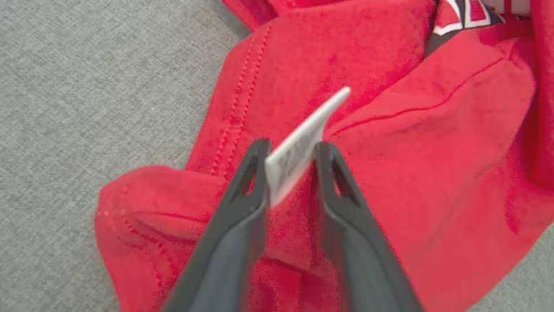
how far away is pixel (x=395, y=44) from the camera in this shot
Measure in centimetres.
Pixel (x=395, y=44) is at a depth of 13.5 centimetres.
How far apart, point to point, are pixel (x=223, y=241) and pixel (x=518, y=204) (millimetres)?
The segment joining pixel (x=223, y=241) and pixel (x=518, y=204) has a length of 150 millimetres.
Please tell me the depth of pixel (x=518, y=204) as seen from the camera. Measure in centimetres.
The estimated depth of pixel (x=518, y=204) from the camera is 16.1 centimetres.
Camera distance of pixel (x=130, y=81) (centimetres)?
The distance between the lens and pixel (x=130, y=81) is 13.5 centimetres.
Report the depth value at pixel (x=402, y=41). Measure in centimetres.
Measured from the camera, pixel (x=402, y=41) is 13.7 centimetres away.
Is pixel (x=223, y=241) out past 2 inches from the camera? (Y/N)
Y
